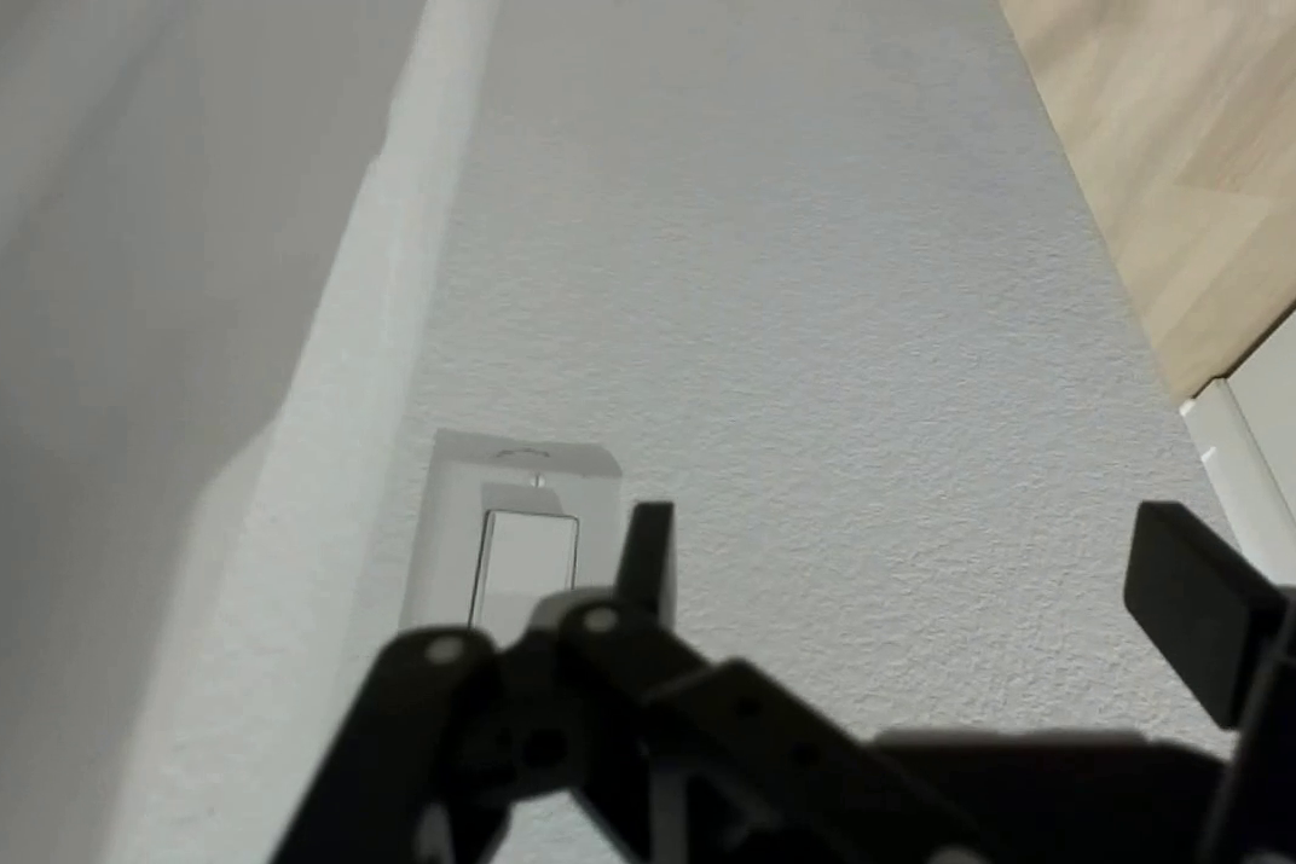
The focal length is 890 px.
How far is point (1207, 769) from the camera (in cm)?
9.2
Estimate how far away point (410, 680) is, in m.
0.103
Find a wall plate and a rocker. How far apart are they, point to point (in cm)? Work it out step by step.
Wall plate: pixel (447, 537), depth ≈ 31.6 cm
Rocker: pixel (532, 550), depth ≈ 31.8 cm
Difference in the image plane ≈ 3.0 cm
Depth difference = 31.8 − 31.6 = 0.2 cm
Total distance = √(difference in the image plane² + depth difference²) = √(3.0² + 0.2²) = 3.0 cm
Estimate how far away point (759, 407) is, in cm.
39.1
